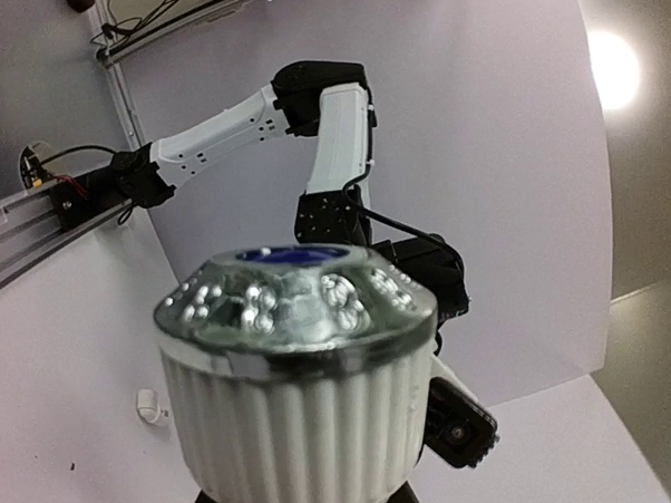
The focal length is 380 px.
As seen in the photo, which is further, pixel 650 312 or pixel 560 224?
pixel 650 312

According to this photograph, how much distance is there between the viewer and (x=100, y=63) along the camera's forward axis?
1.973 ft

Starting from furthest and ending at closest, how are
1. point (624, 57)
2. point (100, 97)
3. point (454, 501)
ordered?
point (624, 57) > point (454, 501) > point (100, 97)

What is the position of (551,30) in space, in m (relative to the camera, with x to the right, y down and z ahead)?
(0.430, -0.434, 0.593)

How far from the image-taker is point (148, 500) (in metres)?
0.465

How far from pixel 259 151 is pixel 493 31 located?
507 mm

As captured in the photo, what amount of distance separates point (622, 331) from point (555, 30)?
102.0 cm

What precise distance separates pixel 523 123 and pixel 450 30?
228mm

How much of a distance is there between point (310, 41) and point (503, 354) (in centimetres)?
82.7

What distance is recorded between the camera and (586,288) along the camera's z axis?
80.2 cm

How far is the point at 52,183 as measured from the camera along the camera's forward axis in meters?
0.455

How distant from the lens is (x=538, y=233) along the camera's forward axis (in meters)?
0.756

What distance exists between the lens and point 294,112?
1.547ft

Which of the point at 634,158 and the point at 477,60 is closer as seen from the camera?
the point at 477,60

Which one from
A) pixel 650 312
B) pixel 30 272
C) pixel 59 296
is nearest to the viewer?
pixel 30 272

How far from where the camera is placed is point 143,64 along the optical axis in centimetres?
64.2

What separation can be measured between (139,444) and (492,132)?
32.90 inches

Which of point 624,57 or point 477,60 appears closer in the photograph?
point 477,60

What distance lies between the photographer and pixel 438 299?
283 mm

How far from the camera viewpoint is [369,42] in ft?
2.054

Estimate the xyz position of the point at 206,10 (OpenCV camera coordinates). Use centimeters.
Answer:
(-23.1, -44.1, 58.0)

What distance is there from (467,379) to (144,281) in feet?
2.592

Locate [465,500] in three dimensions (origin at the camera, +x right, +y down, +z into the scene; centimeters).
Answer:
(30.0, 56.2, 71.4)
